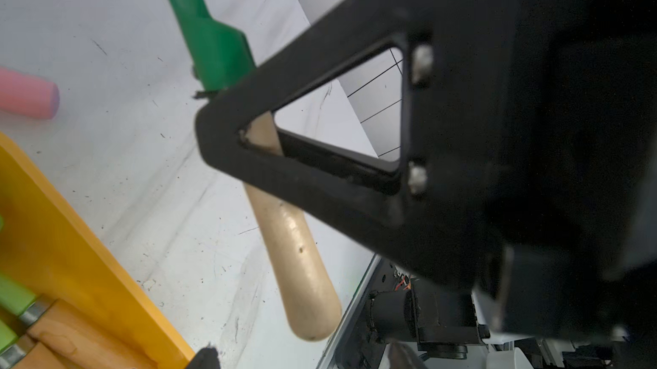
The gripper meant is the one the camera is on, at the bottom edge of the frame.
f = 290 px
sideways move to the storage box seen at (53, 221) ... 131 millimeters to the left
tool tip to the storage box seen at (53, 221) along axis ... 70 millimeters
